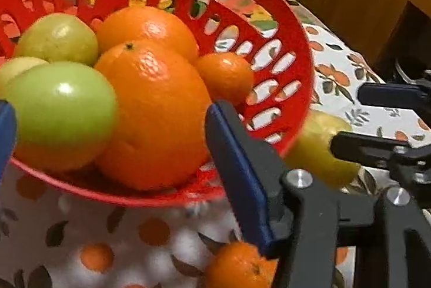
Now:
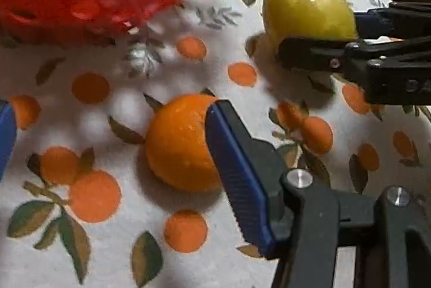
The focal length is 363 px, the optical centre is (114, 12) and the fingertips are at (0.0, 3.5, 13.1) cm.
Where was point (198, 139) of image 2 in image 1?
[250, 280]
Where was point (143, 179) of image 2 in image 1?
out of view
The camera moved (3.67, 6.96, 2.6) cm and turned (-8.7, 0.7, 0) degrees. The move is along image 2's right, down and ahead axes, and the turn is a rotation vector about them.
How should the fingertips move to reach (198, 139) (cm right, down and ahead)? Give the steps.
Same point in image 1: (250, 280)
Lens distortion: too large to triangulate
Depth: about 14.1 cm
Right of the camera: about 3.5 cm
Down from the camera: about 5.3 cm
Offset = (right, down, depth) - fingertips = (3.5, 5.3, 14.1) - (0.0, 3.5, 13.1) = (3.5, 1.8, 1.0) cm
Between the fingers? no
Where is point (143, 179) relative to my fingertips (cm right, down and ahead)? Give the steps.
Same point in image 1: out of view, so can't triangulate
Depth: about 16.2 cm
Right of the camera: about 1.4 cm
Down from the camera: about 8.1 cm
Offset = (right, down, depth) - fingertips = (1.4, 8.1, 16.2) - (0.0, 3.5, 13.1) = (1.4, 4.6, 3.1) cm
Between the fingers? no
